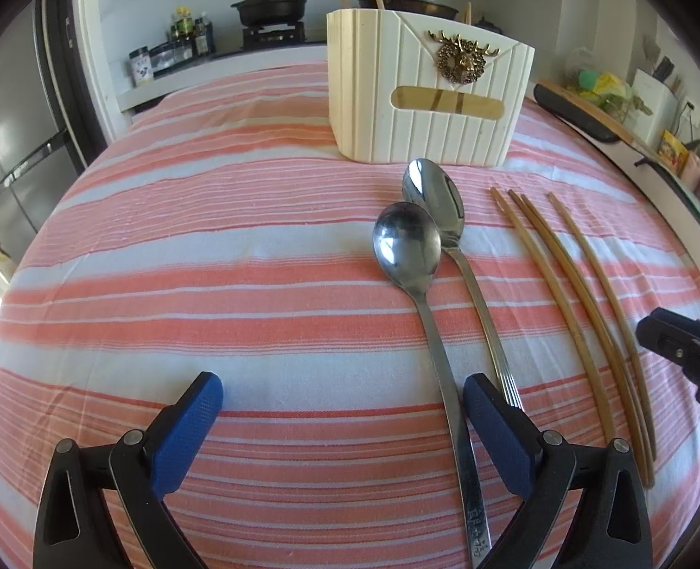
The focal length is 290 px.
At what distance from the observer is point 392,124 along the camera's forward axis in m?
0.187

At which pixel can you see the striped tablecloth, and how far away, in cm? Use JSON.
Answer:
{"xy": [205, 267], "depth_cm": 14.4}

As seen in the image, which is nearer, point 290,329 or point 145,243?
point 290,329

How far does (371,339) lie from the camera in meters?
0.122

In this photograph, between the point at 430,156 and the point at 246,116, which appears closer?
the point at 430,156

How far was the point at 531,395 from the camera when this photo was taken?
104mm

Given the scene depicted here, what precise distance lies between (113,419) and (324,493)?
103mm

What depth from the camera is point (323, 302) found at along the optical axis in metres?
0.133

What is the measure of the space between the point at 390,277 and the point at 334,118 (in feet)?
0.589

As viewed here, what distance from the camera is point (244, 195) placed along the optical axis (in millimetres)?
185

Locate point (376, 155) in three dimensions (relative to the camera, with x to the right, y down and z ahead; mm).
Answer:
(21, -101, 207)

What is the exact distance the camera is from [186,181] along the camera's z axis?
7.91 inches

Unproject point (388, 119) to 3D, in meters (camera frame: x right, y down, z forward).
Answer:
(0.029, -0.121, 0.183)

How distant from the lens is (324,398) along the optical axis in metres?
0.105

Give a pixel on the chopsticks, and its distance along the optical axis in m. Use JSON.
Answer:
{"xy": [567, 308], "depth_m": 0.132}

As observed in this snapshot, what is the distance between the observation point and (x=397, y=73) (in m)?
0.154

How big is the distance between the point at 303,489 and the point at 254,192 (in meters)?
0.181

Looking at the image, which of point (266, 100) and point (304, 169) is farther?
point (266, 100)
